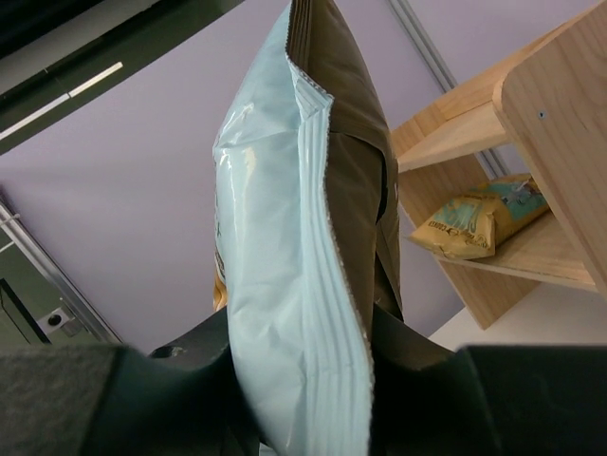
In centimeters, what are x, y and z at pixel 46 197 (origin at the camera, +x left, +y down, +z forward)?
(56.9, -7.6, 80.3)

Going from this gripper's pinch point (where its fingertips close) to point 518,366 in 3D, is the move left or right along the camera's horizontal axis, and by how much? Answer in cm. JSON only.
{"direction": "right", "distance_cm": 2.0}

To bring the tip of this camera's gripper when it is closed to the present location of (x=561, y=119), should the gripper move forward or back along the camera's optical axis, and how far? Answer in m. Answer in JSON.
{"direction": "forward", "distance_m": 0.245}

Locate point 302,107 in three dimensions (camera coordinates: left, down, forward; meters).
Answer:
(0.001, -0.030, 0.091)

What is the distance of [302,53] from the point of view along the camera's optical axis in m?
0.106

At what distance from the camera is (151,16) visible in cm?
228.2

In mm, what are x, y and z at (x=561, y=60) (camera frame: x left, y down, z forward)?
(-268, -181, 388)

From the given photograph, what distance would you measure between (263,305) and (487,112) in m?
0.595

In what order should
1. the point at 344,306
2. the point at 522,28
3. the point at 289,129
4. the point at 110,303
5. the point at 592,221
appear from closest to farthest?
1. the point at 344,306
2. the point at 289,129
3. the point at 592,221
4. the point at 522,28
5. the point at 110,303

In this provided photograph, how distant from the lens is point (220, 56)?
861 mm

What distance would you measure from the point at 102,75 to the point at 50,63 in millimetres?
273

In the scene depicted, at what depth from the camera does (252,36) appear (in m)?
0.872

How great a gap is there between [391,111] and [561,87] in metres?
0.558

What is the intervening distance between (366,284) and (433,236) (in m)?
0.661

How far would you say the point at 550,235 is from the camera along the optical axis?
57.7cm

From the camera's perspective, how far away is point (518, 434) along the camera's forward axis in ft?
0.094

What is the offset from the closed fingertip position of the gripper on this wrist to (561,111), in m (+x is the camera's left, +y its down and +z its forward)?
(-0.273, -0.148, 0.244)

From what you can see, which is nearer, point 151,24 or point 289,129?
point 289,129

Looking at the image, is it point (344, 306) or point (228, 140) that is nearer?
point (344, 306)

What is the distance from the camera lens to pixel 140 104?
0.833 meters

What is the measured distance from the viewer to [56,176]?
2.644ft

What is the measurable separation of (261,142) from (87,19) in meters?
2.742

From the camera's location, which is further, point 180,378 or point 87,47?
point 87,47

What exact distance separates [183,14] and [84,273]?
6.906 feet

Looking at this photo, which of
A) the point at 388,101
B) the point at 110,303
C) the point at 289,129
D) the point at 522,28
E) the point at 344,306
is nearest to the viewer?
the point at 344,306

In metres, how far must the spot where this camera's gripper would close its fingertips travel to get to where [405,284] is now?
0.858

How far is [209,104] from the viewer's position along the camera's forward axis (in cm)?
86.0
